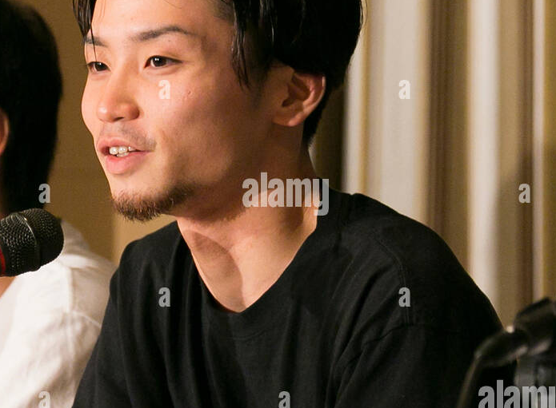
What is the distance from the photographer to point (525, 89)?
1.62m

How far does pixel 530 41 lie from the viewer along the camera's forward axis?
1613mm

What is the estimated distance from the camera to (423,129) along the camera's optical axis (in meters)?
1.67

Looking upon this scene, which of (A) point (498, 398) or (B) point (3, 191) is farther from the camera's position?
(B) point (3, 191)

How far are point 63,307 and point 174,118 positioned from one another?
0.43 meters

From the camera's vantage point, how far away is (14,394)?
1562 mm

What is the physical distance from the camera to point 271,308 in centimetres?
130

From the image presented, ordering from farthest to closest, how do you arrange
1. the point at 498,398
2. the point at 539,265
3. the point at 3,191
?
the point at 3,191 > the point at 539,265 > the point at 498,398

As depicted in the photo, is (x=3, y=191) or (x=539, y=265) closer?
(x=539, y=265)

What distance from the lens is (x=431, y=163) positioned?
1.68 metres

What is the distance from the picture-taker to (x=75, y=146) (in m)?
2.23

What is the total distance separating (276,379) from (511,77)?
609mm

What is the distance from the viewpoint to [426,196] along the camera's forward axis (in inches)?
66.0

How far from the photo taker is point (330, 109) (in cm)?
178

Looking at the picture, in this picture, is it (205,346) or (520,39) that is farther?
(520,39)

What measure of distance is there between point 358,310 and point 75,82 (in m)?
1.15

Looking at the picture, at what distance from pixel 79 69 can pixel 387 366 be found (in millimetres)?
1227

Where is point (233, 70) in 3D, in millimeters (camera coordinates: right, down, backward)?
(-53, -157, -1346)

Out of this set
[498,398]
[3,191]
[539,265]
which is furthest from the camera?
[3,191]

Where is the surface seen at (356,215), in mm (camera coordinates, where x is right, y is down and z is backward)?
(90, 13, -1310)

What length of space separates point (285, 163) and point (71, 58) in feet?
3.07

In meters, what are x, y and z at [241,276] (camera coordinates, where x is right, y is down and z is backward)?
(-0.04, 0.09, -1.34)

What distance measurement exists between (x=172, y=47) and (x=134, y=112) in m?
0.09
